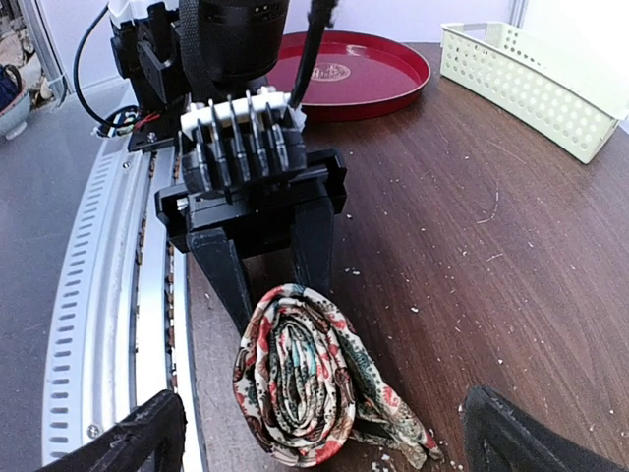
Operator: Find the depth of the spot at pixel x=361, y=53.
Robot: The z-distance from the camera to the spot at pixel x=361, y=53 is 20.1 inches.
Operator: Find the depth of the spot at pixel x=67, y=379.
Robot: The z-distance from the camera to the spot at pixel x=67, y=379 is 7.2 inches.
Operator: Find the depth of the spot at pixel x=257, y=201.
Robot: The z-distance from the camera to the spot at pixel x=257, y=201 is 6.3 inches.
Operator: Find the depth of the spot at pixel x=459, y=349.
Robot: The z-distance from the camera to the spot at pixel x=459, y=349 is 8.0 inches.
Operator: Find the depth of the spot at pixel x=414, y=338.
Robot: The z-distance from the camera to the spot at pixel x=414, y=338 is 8.2 inches.
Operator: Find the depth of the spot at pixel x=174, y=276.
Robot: The z-distance from the camera to the spot at pixel x=174, y=276 is 9.6 inches.
